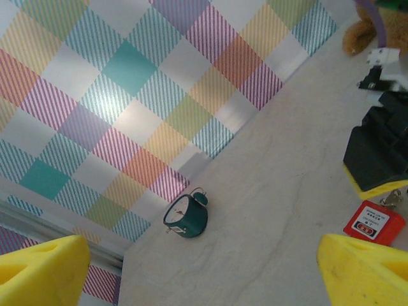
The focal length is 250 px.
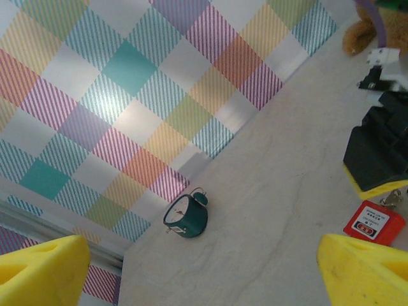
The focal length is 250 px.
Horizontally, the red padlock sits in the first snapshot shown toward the right.
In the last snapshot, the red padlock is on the right.
